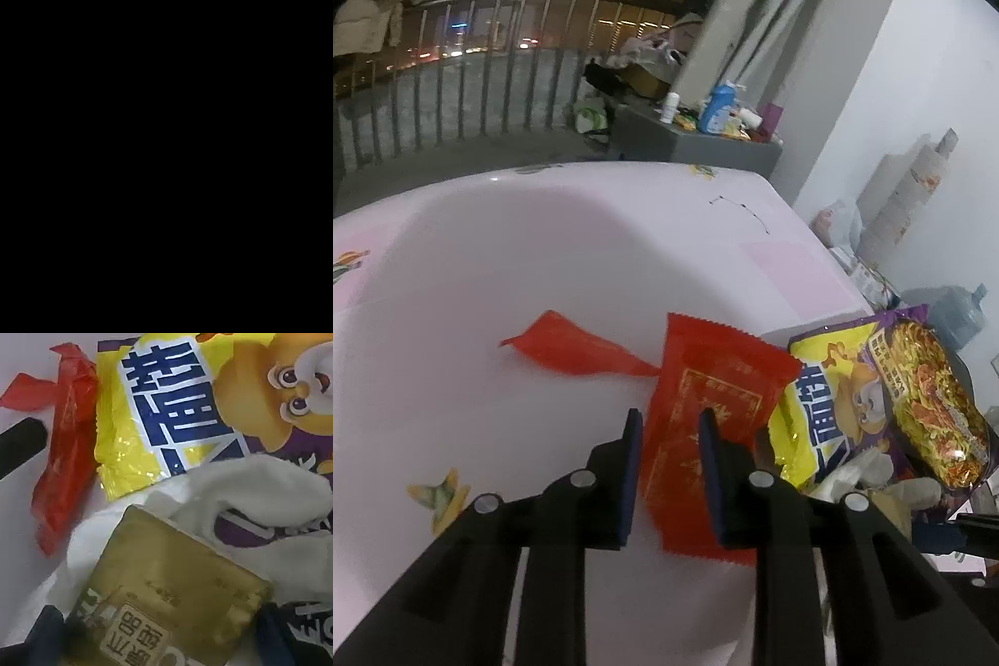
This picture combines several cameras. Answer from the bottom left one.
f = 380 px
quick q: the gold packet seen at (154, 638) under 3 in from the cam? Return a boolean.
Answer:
False
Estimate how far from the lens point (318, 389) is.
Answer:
12.4 cm.
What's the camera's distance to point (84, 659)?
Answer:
10.7 cm.
